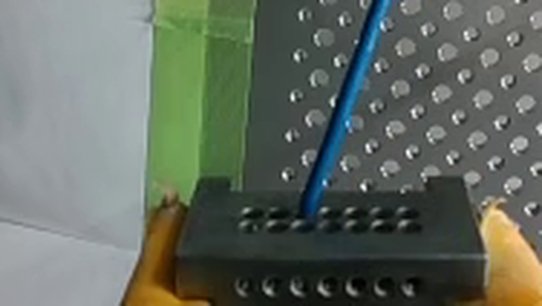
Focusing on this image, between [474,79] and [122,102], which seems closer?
[474,79]

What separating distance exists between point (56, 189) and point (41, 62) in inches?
2.62

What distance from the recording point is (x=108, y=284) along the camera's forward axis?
46.8 centimetres

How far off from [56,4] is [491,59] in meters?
0.217

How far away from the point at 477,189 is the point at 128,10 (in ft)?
0.633

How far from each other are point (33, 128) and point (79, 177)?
1.37 inches

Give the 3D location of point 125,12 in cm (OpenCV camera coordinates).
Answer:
(-7.2, -7.0, 43.3)

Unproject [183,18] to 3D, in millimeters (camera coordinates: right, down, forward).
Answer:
(-43, -66, 428)

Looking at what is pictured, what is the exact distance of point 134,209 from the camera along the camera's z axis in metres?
0.454

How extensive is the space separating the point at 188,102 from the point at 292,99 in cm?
5.3

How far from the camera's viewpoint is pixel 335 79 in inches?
16.52

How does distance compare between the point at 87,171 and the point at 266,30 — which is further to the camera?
the point at 87,171

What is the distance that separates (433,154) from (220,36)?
119 millimetres

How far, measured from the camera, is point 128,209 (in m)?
0.455

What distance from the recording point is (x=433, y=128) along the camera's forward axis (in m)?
0.419

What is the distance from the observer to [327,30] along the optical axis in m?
0.417

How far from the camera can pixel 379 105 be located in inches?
16.65

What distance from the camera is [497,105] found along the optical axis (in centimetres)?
40.8

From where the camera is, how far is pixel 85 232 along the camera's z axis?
0.463 meters

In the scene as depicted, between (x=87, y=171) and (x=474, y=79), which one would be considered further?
(x=87, y=171)

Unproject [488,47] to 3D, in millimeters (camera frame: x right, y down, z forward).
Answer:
(103, -50, 403)
